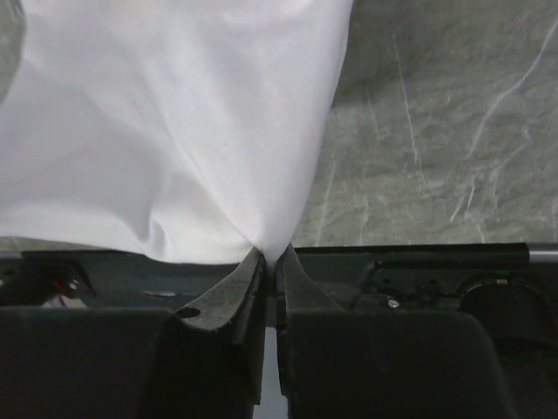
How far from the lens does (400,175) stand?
10.18 inches

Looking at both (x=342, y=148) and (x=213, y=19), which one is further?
(x=342, y=148)

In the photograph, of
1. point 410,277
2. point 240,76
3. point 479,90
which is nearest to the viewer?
point 240,76

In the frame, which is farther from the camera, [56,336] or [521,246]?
[521,246]

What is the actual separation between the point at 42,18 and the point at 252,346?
291 mm

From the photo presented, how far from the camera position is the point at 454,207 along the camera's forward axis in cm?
26.0

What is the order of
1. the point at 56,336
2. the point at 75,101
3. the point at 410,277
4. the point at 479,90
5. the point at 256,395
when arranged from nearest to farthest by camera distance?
the point at 56,336 < the point at 256,395 < the point at 479,90 < the point at 75,101 < the point at 410,277

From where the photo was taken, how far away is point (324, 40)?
17.5 cm

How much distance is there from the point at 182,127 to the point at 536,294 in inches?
11.04

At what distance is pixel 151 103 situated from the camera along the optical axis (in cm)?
22.5

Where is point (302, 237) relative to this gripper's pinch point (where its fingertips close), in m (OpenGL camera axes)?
(0.021, -0.010, -0.174)

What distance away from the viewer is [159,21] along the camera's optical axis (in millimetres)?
211

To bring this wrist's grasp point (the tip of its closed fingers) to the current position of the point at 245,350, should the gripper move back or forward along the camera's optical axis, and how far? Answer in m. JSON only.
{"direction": "back", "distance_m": 0.085}

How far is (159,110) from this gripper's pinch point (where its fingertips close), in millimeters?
134

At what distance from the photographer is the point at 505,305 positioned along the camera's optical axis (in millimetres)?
244

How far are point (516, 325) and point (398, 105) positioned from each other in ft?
0.56

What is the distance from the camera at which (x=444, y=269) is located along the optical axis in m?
0.29

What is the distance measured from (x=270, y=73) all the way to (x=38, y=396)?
17.8 cm

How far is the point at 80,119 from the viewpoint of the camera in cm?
24.4

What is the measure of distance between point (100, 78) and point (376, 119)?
0.20 meters

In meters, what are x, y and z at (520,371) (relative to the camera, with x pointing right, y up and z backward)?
(0.129, -0.090, -0.186)

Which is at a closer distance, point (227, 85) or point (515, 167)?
point (227, 85)

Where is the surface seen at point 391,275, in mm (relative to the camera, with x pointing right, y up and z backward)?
(95, -61, -307)

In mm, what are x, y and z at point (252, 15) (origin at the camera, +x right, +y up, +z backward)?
(-19, 106, -187)

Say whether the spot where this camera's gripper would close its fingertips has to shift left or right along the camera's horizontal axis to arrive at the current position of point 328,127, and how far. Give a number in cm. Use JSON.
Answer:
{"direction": "right", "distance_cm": 3.7}

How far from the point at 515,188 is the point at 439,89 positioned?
0.299 feet

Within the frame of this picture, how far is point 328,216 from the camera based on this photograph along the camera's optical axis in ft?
0.99
